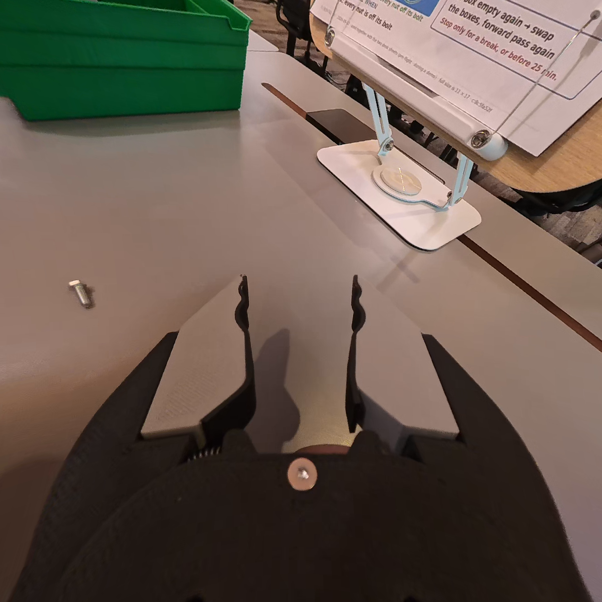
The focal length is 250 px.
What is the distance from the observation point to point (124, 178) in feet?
0.877

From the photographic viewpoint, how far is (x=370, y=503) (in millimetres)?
46

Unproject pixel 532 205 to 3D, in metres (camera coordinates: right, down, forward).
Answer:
(1.569, -0.646, 1.709)

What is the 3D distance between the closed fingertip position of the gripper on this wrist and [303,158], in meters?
0.286

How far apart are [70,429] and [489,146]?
0.337 meters

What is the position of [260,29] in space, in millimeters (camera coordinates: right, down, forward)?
(-547, -3654, 3405)

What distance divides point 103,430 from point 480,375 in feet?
0.881

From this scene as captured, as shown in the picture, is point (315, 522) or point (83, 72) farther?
point (83, 72)

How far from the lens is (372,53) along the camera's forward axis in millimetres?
239

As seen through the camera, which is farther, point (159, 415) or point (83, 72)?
point (83, 72)

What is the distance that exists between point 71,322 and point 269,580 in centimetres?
21.3

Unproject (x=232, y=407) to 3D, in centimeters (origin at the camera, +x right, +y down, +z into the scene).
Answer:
(-1.8, 2.8, 6.8)

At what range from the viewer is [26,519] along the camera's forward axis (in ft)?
0.409

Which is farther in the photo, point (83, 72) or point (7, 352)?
point (83, 72)

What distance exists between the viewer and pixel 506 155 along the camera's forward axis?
195 mm

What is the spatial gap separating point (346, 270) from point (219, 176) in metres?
0.192

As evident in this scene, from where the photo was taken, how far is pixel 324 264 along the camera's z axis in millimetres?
260

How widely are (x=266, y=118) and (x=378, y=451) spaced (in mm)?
488

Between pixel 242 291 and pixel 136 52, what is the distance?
0.357m

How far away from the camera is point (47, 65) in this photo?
0.258 m

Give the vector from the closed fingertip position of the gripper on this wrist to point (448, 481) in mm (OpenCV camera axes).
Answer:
(31, 52, -100)

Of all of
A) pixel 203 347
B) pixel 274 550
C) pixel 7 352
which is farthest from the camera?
pixel 7 352

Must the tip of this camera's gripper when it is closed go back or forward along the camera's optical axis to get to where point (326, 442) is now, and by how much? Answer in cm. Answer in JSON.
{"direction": "forward", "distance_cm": 1.9}

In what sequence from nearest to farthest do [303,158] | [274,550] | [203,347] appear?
1. [274,550]
2. [203,347]
3. [303,158]

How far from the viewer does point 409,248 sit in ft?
1.001

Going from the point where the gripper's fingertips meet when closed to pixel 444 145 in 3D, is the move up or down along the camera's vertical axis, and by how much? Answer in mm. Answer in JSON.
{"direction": "up", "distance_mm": 1405}

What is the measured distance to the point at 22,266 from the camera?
0.634 feet
